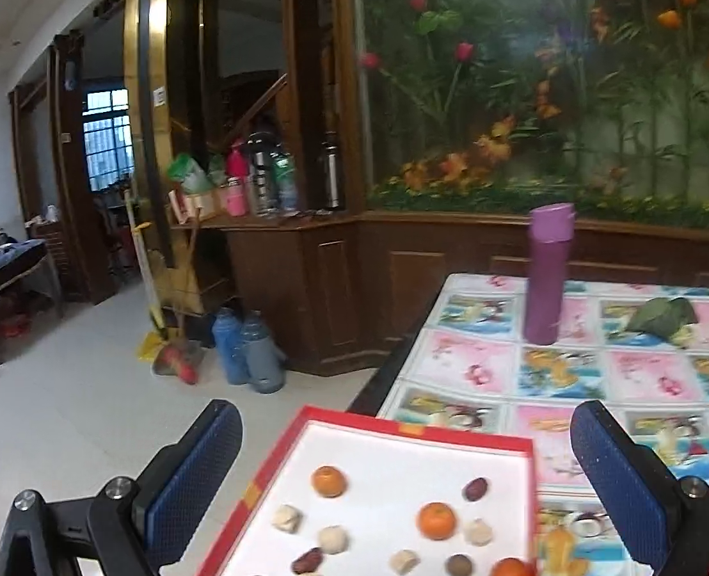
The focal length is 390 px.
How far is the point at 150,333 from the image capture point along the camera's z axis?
7.719 feet

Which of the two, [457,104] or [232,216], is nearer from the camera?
[457,104]

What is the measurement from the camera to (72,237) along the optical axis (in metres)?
2.971

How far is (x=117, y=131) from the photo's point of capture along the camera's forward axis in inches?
181.37

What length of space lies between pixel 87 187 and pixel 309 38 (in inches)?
107.32

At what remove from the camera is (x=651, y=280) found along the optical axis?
120.4cm

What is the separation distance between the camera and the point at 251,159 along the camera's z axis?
1881mm

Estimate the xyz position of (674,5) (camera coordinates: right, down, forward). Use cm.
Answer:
(114.2, -108.2, 80.4)

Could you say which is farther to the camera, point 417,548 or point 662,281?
point 662,281

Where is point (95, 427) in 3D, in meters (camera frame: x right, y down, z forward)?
(-1.344, 0.694, 1.605)

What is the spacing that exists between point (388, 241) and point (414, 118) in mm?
520

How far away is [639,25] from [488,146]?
80.8 centimetres

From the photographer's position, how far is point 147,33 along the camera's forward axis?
1659mm

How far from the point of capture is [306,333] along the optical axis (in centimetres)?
181.3

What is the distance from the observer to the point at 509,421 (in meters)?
0.439

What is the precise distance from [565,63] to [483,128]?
16.50 inches

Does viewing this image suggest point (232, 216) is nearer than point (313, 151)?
No

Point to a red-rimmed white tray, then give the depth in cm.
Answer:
(256, 485), 34.7 cm
